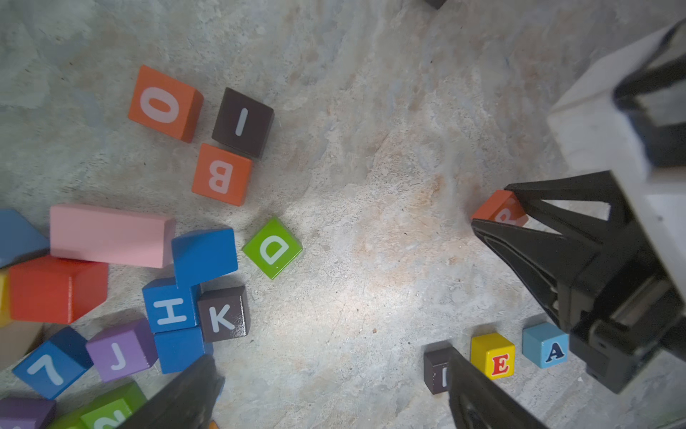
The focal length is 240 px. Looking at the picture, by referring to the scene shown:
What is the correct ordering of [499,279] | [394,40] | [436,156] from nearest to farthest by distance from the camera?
[394,40]
[436,156]
[499,279]

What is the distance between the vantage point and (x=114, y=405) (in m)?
0.159

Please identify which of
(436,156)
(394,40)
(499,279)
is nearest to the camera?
(394,40)

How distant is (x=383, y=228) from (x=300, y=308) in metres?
0.086

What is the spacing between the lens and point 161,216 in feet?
0.497

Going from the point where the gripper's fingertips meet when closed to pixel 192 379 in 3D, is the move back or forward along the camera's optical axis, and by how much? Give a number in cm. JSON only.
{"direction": "back", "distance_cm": 1.7}

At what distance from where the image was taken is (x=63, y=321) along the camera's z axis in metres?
0.132

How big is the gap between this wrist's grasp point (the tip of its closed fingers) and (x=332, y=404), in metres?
0.145

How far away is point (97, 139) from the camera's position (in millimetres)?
144

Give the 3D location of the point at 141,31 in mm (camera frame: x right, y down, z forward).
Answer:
(-111, -105, 139)

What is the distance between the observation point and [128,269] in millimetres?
160

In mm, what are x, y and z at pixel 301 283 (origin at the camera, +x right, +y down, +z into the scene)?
(-25, 41, 182)

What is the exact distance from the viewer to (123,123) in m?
0.144

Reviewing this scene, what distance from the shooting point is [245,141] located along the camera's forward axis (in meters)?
0.145

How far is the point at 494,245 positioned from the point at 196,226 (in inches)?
8.09

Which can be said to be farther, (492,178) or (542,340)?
(542,340)

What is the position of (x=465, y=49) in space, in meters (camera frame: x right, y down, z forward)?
(0.095, -0.119, 0.172)

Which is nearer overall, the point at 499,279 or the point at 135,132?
the point at 135,132

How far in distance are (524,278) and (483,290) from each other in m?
0.065

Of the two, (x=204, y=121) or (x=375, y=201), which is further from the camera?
(x=375, y=201)

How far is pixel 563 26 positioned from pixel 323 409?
1.128ft

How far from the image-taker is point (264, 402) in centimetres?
19.4

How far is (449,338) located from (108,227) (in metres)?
0.265

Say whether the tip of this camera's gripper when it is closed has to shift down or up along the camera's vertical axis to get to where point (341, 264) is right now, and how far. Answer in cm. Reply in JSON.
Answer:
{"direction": "up", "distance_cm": 2.2}

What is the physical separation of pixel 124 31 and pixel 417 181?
20.3 centimetres

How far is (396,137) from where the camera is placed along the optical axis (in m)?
0.175

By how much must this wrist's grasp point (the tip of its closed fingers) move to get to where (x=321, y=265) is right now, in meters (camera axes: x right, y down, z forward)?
(-0.010, -0.022, 0.087)
